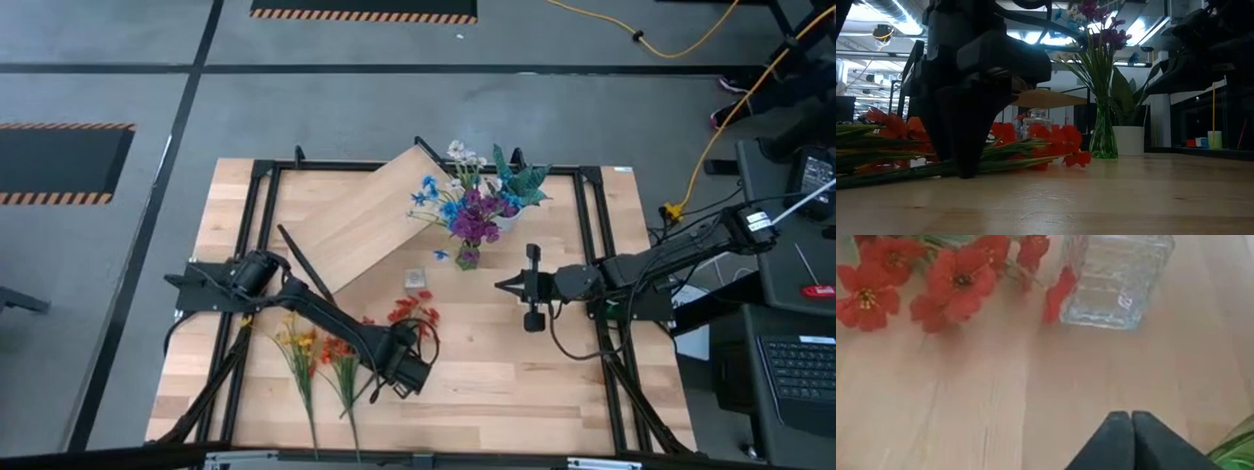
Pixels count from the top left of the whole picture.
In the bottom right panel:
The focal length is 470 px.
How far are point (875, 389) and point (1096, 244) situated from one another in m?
0.137

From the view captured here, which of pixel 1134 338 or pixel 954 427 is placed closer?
pixel 954 427

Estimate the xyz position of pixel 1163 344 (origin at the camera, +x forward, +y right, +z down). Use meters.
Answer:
(0.304, 0.077, -0.005)

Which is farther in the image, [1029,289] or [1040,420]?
[1029,289]

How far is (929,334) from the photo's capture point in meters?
0.270

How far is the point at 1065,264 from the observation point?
0.943 feet

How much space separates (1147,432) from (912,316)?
20.8 centimetres

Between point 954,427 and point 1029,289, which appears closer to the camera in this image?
point 954,427

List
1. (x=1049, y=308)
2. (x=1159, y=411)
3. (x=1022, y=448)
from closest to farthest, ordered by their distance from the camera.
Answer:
1. (x=1022, y=448)
2. (x=1159, y=411)
3. (x=1049, y=308)

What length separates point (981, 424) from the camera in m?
0.238

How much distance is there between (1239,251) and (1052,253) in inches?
6.83

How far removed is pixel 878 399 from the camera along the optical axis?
23.7 centimetres

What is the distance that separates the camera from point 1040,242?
315mm

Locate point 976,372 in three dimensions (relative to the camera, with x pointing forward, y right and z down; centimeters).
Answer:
(25.9, -3.7, 1.1)

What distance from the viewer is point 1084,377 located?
271 mm

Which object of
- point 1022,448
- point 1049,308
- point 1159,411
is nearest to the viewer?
point 1022,448

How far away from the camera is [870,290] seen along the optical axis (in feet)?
0.867

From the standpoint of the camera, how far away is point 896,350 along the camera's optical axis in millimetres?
258

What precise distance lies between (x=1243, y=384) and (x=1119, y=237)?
12.6 cm

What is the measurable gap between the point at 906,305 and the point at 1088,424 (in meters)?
0.125

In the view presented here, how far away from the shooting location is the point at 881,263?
27.3cm

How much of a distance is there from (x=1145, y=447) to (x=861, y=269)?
0.221 meters

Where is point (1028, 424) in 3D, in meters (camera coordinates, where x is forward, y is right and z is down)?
(0.243, -0.008, 0.037)
